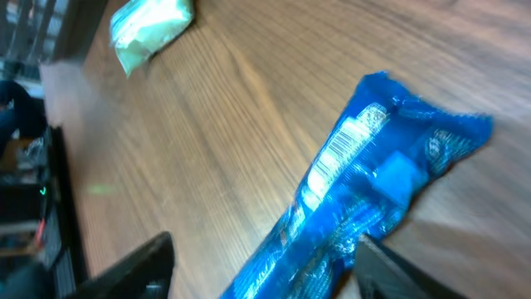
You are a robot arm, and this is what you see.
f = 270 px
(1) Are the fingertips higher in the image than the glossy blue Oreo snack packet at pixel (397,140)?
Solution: no
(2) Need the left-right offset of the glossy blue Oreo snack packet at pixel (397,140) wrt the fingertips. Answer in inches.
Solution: 2.3 in to the right
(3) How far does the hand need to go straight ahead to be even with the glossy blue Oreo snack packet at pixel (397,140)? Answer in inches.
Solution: 1.4 in
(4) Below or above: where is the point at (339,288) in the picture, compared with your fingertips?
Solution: below
